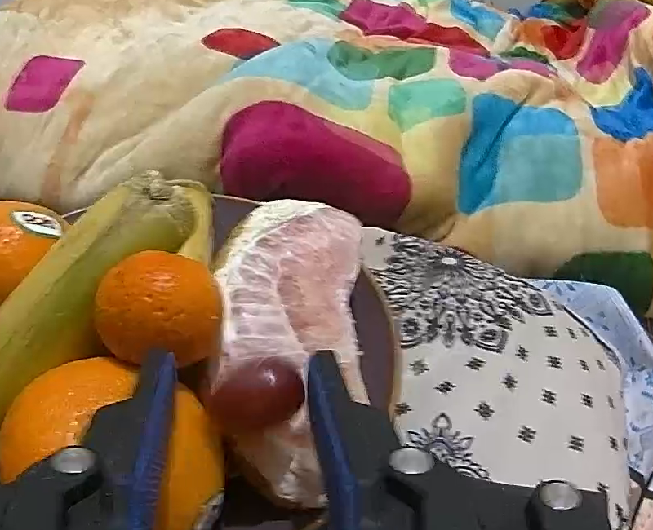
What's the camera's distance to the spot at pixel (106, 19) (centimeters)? It's roughly 55.3 cm from the lens.
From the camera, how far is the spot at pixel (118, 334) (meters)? 0.125 m from the camera.
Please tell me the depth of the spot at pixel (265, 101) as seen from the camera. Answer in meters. Its depth is about 0.380 m.
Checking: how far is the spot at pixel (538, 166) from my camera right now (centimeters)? It's roughly 41.4 cm from the lens.
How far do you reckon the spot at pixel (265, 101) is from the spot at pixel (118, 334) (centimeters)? The distance is about 29.5 cm.
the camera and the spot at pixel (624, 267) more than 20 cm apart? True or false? true
